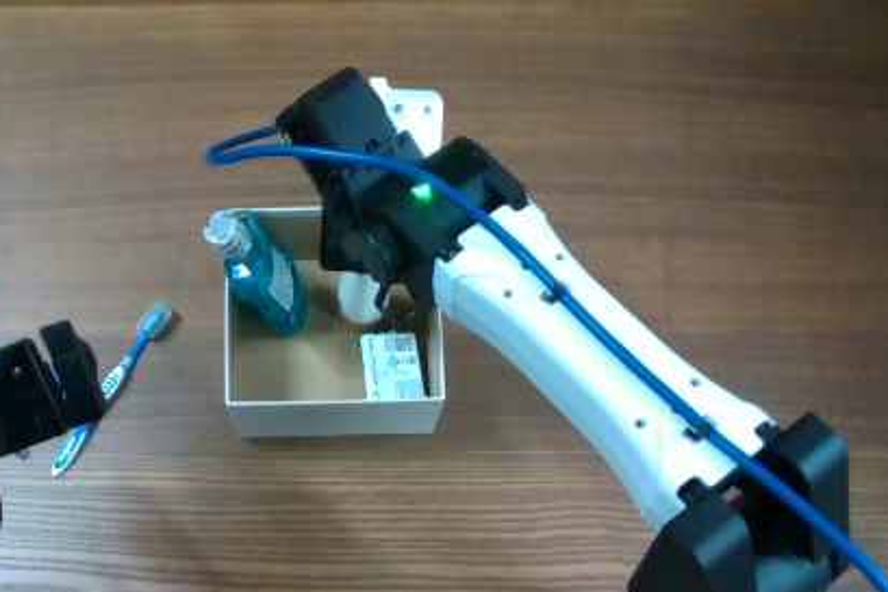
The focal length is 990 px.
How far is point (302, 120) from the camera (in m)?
0.593
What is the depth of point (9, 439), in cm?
61.3
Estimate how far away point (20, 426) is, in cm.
62.4
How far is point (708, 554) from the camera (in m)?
0.425
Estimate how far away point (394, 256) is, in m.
0.535
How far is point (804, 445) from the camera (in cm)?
44.2
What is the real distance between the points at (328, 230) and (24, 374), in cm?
23.5
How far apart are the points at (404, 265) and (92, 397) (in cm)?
22.8
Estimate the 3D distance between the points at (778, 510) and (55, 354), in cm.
43.3
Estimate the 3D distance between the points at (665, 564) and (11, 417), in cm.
38.7
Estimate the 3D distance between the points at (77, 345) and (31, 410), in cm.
5.1
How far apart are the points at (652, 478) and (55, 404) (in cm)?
36.1
